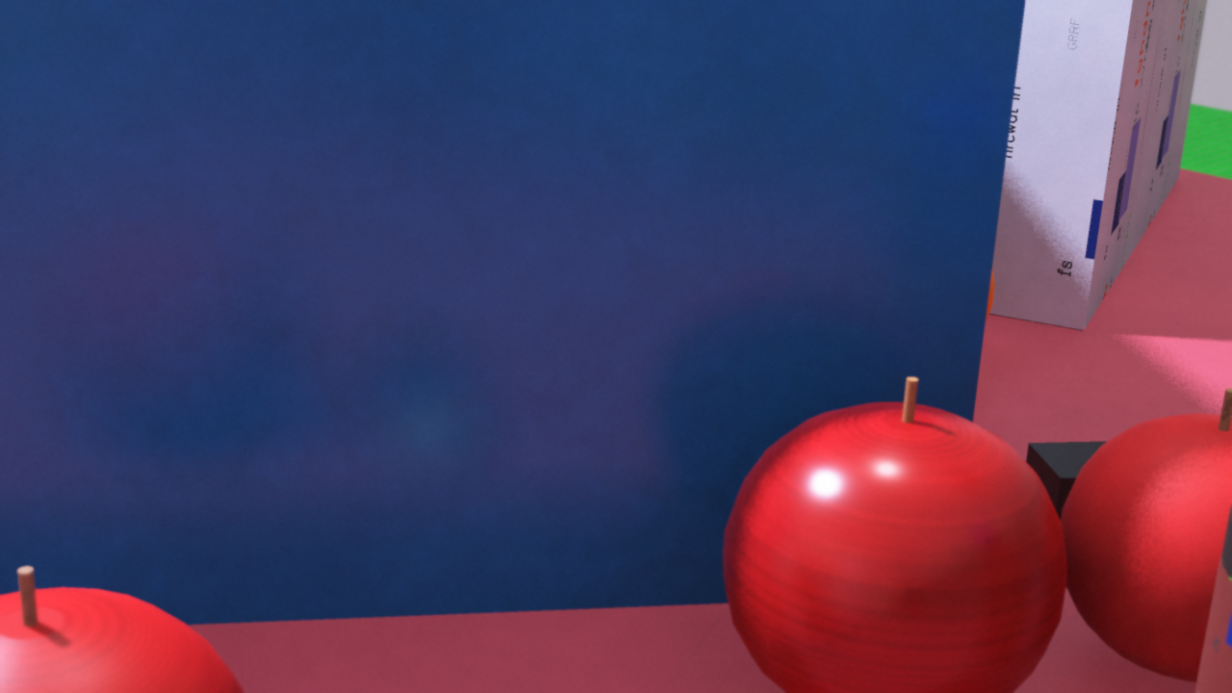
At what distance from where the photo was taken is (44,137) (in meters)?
0.372

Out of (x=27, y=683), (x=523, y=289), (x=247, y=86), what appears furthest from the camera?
(x=523, y=289)

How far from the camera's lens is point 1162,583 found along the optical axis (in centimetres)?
38.5

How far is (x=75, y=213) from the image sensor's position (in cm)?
37.9

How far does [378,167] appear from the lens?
38.6 centimetres

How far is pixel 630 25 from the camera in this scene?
15.06 inches

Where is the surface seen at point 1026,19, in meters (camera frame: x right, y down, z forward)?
(0.155, -0.123, 0.628)

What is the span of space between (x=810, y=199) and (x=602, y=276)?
5.4 centimetres

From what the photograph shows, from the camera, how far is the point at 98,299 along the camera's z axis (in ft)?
1.269

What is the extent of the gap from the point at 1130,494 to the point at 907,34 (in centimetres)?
12.1

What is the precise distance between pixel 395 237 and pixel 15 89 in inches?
3.53

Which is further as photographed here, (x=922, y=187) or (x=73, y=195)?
(x=922, y=187)

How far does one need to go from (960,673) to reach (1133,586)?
6.1cm

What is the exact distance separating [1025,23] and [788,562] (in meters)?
0.339

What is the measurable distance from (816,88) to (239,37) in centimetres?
13.4

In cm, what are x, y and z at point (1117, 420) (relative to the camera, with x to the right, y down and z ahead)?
(17.2, 2.5, 57.1)

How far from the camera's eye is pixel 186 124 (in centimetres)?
37.5

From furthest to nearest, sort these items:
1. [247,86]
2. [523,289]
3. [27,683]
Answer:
1. [523,289]
2. [247,86]
3. [27,683]

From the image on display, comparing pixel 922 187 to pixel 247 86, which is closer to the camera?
pixel 247 86

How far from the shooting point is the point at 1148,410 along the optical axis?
0.581 m

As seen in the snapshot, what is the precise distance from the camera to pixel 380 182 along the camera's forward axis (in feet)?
1.269

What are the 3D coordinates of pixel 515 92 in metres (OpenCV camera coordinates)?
(-0.023, -0.059, 0.384)

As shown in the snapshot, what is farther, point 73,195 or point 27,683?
point 73,195
